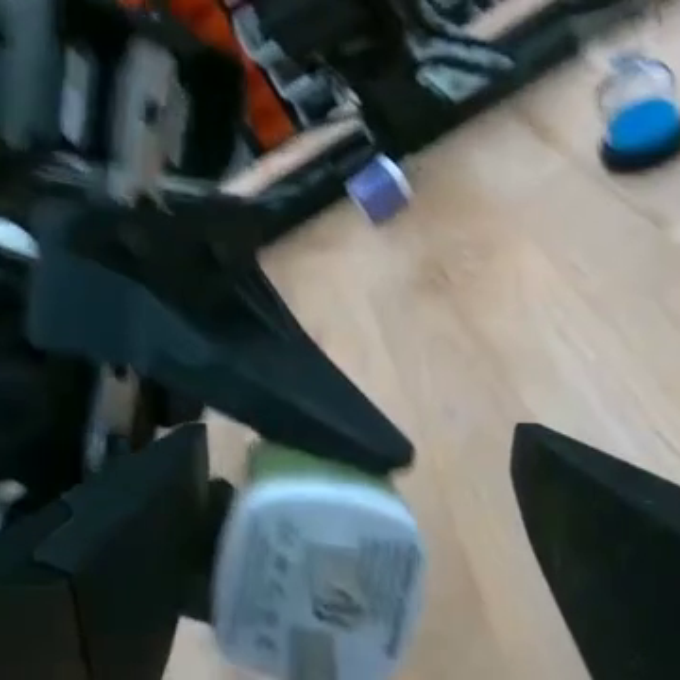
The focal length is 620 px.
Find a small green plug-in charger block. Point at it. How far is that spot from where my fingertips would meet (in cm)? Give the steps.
Where the fingertips would meet: at (358, 447), depth ≈ 10.9 cm
Small green plug-in charger block: at (320, 577), depth ≈ 8.7 cm
Ahead = object depth - fingertip depth = 8.7 - 10.9 = -2.2 cm
Right of the fingertips ≈ -0.7 cm
Down from the fingertips ≈ 1.5 cm
Total distance = √(ahead² + right² + down²) = √((-2.2)² + (-0.7)² + 1.5²) = 2.8 cm
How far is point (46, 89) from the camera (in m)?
0.119
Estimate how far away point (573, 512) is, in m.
0.086
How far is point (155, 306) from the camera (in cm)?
12.0
